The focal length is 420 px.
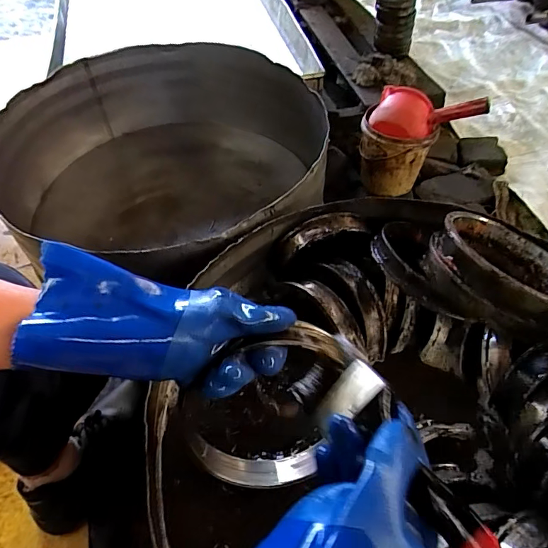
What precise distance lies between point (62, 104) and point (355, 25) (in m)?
1.081

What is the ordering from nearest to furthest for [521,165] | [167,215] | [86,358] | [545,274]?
[86,358]
[545,274]
[167,215]
[521,165]

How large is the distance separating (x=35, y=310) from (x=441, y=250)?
419 mm

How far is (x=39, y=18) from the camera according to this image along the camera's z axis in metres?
1.751

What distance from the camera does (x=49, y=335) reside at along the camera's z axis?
0.319m

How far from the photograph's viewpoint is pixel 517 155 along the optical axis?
4.095ft

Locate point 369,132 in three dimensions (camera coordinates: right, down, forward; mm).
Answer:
(223, -328, 986)

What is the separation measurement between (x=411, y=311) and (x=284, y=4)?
4.066 ft

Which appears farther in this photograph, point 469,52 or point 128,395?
point 469,52

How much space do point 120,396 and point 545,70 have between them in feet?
5.611

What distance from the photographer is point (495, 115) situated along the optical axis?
4.319 ft

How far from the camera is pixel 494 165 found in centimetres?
114.9

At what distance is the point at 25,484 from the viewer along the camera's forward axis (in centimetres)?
61.6

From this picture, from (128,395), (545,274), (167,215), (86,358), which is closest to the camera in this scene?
(86,358)

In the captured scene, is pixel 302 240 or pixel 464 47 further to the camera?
pixel 464 47

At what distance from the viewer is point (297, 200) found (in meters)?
0.648

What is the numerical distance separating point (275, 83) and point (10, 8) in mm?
1692

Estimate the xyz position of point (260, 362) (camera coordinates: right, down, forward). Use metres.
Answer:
(-0.011, 0.073, 0.351)

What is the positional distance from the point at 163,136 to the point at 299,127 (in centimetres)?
32.7

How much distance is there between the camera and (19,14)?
5.929ft

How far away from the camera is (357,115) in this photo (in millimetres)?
1191

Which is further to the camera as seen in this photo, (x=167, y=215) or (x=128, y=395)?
(x=167, y=215)

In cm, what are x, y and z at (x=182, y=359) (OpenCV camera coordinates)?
(-7.7, 7.2, 35.7)
